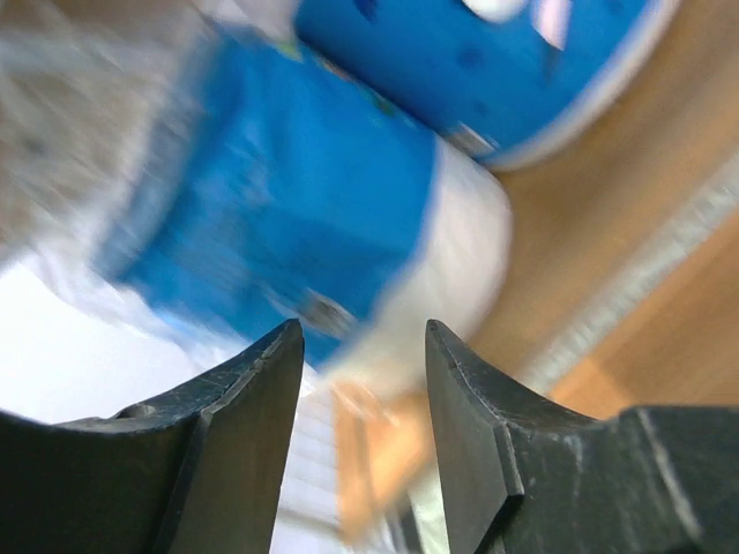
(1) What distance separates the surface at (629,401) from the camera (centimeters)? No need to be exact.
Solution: 34
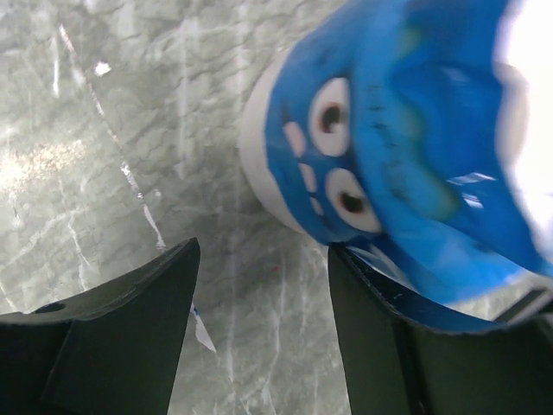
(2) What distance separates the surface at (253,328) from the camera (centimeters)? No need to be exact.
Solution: 19
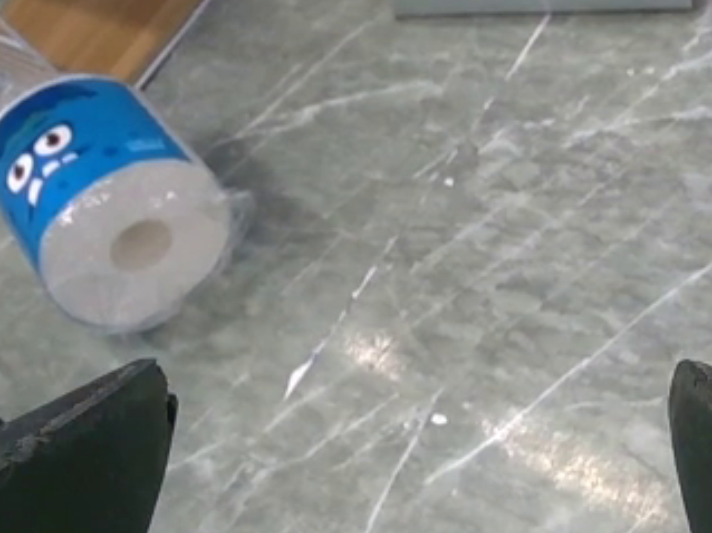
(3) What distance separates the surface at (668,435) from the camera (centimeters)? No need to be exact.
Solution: 39
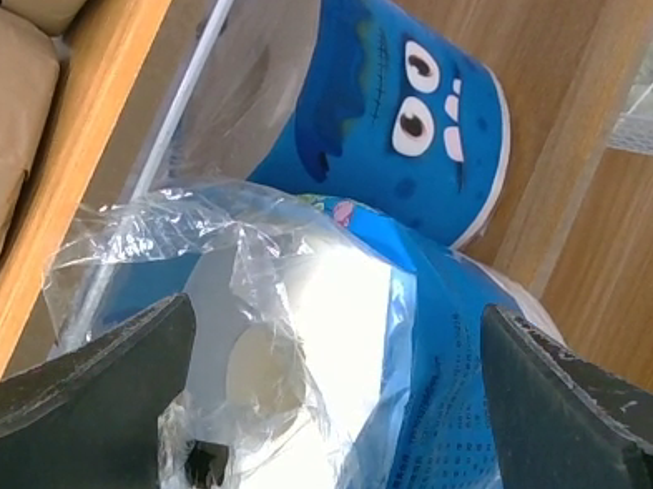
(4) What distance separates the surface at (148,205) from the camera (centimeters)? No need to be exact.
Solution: 16
